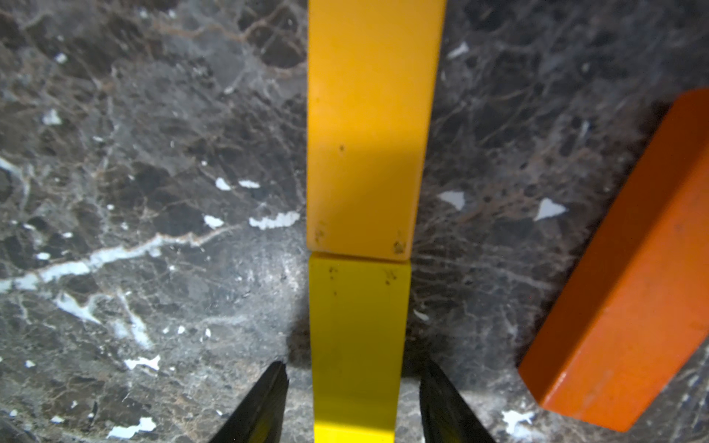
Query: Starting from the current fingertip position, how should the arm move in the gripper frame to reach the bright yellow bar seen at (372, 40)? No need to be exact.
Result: Right by 0 centimeters, then up by 10 centimeters, then forward by 0 centimeters.
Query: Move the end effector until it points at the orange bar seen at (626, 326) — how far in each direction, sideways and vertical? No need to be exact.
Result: Right by 8 centimeters, then up by 3 centimeters.
